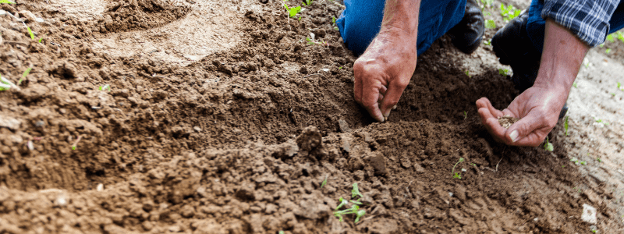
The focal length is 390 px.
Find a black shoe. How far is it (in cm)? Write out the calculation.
Location: (519, 54)
Edges: (506, 25), (559, 118)
Span in the image = √((559 - 506)² + (118 - 25)²) = 107 px
Physical span ≈ 24.0 cm
Distance = focal length × physical span / span in the image = 390 × 24.0 / 107 = 87.5 cm
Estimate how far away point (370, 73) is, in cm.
62.4
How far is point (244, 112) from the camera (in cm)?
58.9
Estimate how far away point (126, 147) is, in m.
0.503
